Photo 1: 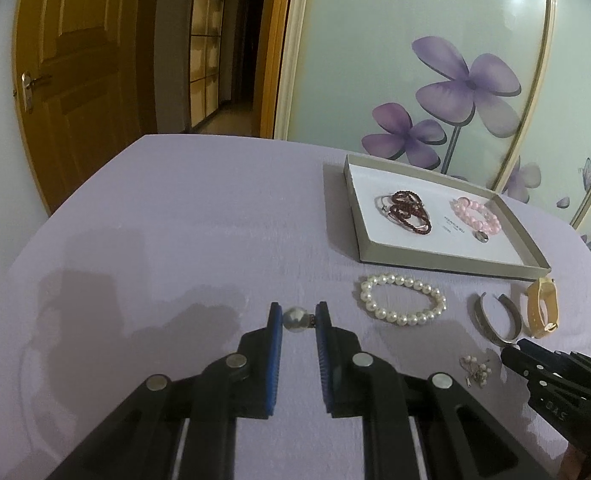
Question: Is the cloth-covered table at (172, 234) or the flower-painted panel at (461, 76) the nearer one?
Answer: cloth-covered table

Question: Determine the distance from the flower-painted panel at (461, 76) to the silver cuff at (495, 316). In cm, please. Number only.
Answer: 72.7

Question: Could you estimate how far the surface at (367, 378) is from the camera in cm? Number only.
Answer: 6.8

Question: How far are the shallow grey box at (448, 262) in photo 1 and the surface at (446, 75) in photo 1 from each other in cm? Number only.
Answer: 67.3

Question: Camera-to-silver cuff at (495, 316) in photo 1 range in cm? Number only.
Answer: 19.9

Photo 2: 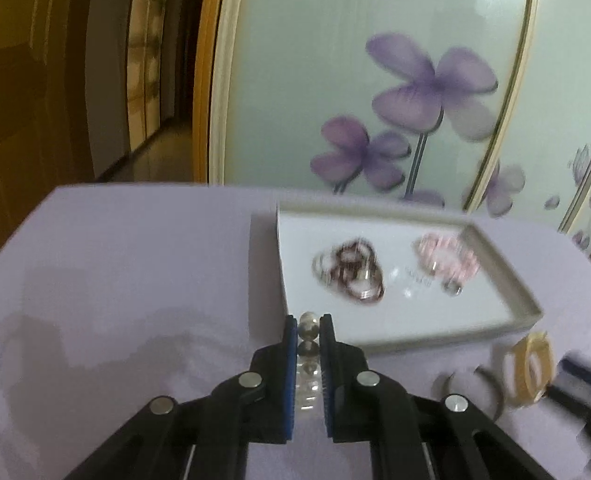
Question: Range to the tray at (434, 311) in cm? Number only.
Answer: 25.9

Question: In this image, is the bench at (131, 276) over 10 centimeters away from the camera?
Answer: yes

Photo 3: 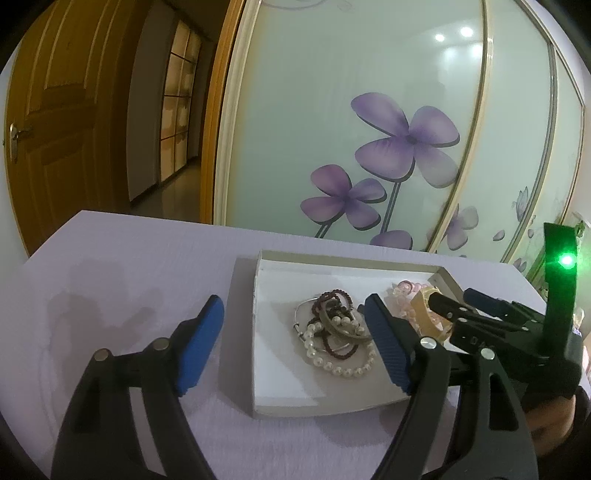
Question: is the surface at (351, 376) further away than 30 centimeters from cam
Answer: no

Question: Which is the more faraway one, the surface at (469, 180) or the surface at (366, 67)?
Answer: surface at (469, 180)

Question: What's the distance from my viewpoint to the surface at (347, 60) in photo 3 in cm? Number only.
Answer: 46.1

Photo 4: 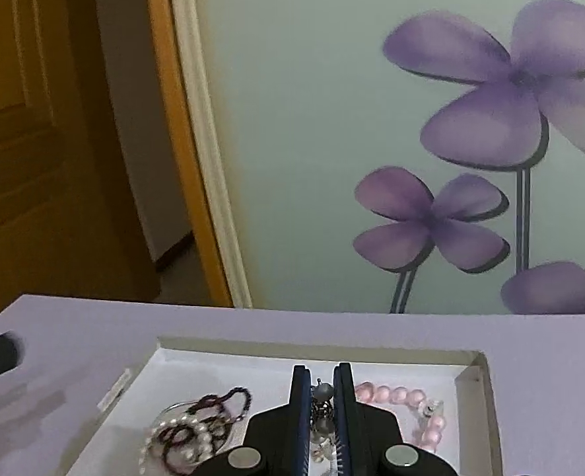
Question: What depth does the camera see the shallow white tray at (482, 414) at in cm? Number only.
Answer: 24.1

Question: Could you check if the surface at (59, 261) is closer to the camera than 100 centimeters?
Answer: no

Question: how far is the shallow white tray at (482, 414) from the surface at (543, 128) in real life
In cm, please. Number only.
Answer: 50.7

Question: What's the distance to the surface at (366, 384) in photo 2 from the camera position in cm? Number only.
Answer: 6.8

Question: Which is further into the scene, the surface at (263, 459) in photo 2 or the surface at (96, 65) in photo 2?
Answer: surface at (96, 65) in photo 2

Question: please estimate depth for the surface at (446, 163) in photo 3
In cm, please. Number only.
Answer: 63.4

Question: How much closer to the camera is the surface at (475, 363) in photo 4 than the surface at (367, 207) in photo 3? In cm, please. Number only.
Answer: 43.5

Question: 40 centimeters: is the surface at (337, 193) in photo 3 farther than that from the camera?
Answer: yes

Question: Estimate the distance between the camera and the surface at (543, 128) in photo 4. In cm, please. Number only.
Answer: 54.7

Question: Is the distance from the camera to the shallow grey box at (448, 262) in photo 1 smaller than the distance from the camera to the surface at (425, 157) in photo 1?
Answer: yes

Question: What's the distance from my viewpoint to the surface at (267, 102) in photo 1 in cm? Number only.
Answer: 65.8

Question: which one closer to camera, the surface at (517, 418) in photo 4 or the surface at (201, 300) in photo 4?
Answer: surface at (517, 418) in photo 4

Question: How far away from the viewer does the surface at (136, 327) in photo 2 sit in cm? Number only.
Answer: 20.2

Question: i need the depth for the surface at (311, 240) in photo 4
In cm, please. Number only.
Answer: 76.0

